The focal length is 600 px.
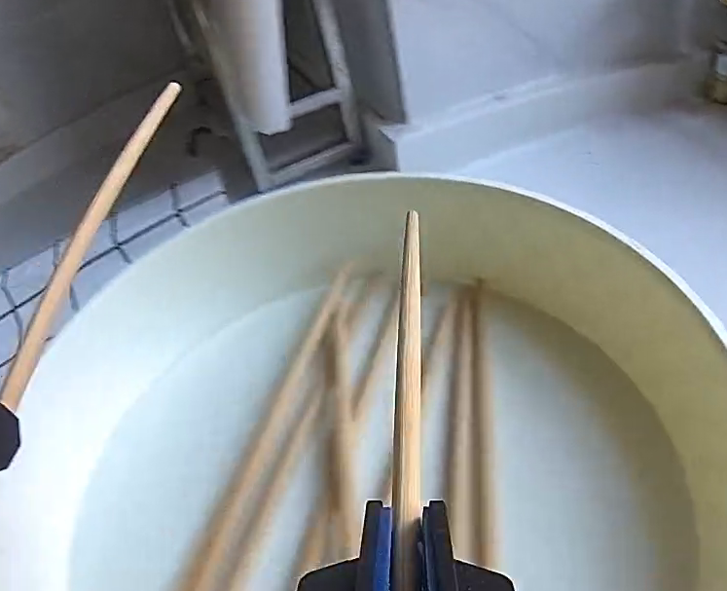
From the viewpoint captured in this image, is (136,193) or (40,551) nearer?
(40,551)

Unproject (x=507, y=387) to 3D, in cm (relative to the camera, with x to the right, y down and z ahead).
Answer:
(6.1, 3.8, 24.8)

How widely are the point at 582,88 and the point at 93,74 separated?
0.429 m

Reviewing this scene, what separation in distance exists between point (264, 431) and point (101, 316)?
9.2 cm

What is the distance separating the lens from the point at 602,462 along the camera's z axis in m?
0.216

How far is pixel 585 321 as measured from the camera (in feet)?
0.832

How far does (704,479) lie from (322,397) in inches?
6.41

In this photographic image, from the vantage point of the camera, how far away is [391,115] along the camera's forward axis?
38.3 centimetres

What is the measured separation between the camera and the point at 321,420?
25.3 cm

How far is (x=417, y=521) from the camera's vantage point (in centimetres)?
11.3

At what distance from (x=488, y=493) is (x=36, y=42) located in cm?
52.9

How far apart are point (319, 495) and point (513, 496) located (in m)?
0.077

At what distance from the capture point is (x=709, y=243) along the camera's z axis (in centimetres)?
32.1

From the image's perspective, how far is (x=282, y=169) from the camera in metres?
0.406

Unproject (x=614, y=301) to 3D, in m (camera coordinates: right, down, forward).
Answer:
(0.104, 0.000, 0.235)

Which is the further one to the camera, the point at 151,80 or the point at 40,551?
the point at 151,80

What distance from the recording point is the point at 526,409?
23.9cm

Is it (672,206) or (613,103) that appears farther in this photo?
(613,103)

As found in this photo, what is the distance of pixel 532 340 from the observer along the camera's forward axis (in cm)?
26.2

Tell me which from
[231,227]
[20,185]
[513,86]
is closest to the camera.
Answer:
[231,227]

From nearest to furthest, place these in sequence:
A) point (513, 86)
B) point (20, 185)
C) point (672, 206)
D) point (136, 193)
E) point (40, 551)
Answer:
point (40, 551) < point (672, 206) < point (513, 86) < point (136, 193) < point (20, 185)

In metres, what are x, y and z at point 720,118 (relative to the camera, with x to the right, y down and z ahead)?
(0.286, -0.156, 0.413)

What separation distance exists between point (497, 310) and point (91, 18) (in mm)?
454
